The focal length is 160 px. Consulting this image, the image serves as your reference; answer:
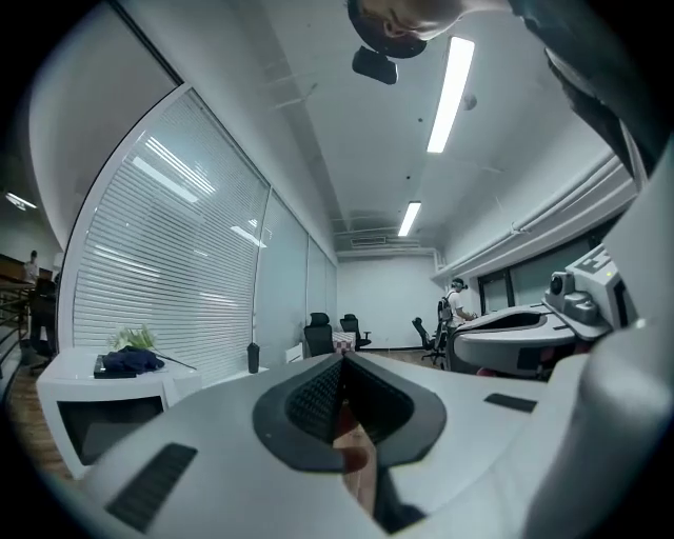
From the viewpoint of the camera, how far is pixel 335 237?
4076mm

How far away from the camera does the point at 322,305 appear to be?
115.85 inches

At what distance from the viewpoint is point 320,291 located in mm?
2873

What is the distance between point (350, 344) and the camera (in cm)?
211.5

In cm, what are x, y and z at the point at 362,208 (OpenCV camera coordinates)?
(52.2, -133.8, 327.5)

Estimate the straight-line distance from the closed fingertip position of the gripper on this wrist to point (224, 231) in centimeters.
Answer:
116.0

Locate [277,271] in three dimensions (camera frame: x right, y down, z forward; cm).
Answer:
(-61.6, 0.2, 154.5)

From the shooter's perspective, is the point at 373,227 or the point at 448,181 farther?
the point at 373,227

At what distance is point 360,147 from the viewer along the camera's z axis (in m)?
1.911

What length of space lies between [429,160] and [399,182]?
2.105ft

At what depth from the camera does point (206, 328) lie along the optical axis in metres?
0.738

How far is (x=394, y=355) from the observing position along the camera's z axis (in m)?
3.430

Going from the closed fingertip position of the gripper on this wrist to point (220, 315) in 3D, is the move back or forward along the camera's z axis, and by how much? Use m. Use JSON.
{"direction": "forward", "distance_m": 0.741}

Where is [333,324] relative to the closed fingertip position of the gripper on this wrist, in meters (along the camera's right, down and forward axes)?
(-0.129, 1.190, 3.438)

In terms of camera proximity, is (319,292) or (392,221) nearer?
(319,292)

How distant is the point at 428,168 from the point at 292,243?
7.893 feet

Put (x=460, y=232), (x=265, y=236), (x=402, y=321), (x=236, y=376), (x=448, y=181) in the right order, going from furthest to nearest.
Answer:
(x=402, y=321)
(x=460, y=232)
(x=448, y=181)
(x=265, y=236)
(x=236, y=376)

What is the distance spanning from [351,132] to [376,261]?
3.042m

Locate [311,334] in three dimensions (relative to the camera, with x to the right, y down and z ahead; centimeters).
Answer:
(-34.2, 79.5, 189.6)

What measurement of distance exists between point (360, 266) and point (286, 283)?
2711 mm

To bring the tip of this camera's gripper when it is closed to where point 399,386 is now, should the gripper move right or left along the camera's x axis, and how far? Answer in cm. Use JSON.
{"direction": "right", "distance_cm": 1.8}

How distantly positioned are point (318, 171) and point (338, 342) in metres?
2.725

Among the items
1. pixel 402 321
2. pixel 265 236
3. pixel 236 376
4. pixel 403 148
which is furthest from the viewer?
pixel 402 321

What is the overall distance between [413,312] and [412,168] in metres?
3.274

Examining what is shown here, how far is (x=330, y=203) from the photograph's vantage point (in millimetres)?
3198

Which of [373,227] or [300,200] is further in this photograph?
[373,227]

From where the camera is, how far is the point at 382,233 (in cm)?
392.6
